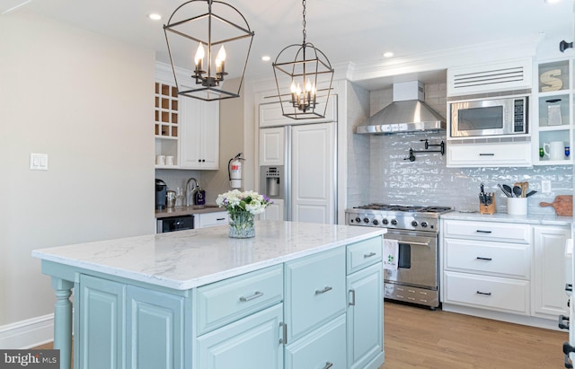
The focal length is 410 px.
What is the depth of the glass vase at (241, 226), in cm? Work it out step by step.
Opposite edges: (242, 211), (242, 238)
Physical span ≈ 15.3 cm
Apparent span = 238 − 211 = 27 px
Depth = focal length × physical span ÷ apparent span = 410 × 15.3 ÷ 27 = 232.3 cm
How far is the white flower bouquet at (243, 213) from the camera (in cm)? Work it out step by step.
Opposite edges: (216, 202), (271, 202)
Physical span ≈ 30.3 cm
Apparent span = 271 − 216 = 55 px
Depth = focal length × physical span ÷ apparent span = 410 × 30.3 ÷ 55 = 225.9 cm
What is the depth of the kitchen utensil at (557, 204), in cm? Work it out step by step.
Opposite edges: (539, 205), (572, 205)
Physical span ≈ 31.1 cm
Apparent span = 572 − 539 = 33 px
Depth = focal length × physical span ÷ apparent span = 410 × 31.1 ÷ 33 = 386.4 cm
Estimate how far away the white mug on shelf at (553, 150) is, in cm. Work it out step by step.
Opposite edges: (543, 150), (565, 150)
Physical span ≈ 19.9 cm
Apparent span = 565 − 543 = 22 px
Depth = focal length × physical span ÷ apparent span = 410 × 19.9 ÷ 22 = 370.9 cm
